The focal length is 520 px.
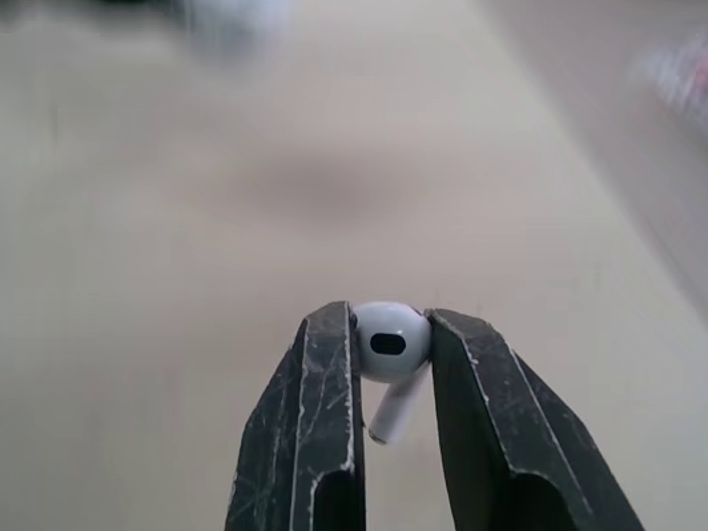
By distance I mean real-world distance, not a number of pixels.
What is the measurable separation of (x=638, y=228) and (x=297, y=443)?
26.0 centimetres

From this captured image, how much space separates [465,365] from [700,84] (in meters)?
0.33

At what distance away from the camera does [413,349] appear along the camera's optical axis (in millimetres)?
93

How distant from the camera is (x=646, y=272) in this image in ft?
0.84

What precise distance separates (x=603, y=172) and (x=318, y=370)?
25.7cm

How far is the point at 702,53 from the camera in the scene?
313 millimetres

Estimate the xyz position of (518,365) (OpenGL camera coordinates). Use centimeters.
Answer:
(2.3, -1.4, -7.4)

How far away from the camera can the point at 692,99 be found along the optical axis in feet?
1.04

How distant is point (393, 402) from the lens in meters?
0.11

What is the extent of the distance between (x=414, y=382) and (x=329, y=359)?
34 mm

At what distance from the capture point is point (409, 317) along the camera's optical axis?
3.71 inches

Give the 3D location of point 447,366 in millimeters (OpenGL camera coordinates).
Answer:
(15, -17, -86)

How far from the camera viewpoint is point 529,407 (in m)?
0.07

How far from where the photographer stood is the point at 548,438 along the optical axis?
0.06m

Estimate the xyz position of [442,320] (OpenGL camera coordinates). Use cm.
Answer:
(1.6, -1.0, -9.2)

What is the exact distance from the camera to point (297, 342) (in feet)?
0.27

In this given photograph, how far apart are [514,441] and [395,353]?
0.03m

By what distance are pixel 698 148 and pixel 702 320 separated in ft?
0.37
